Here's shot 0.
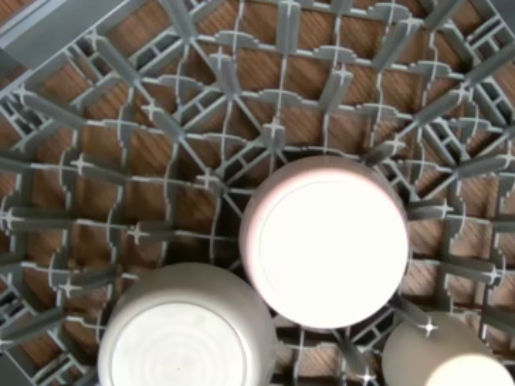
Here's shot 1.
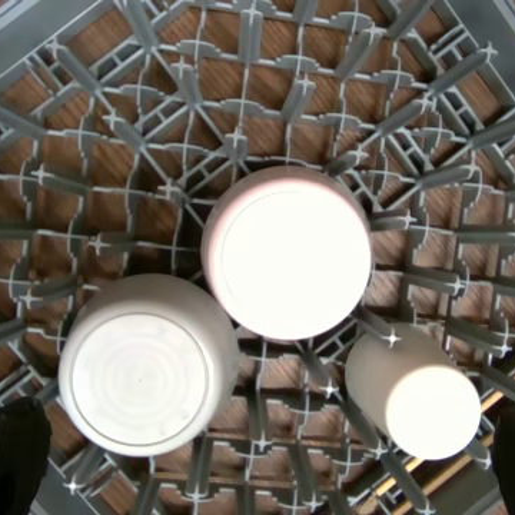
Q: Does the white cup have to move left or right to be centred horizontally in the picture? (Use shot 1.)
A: right
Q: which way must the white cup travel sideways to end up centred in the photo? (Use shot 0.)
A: left
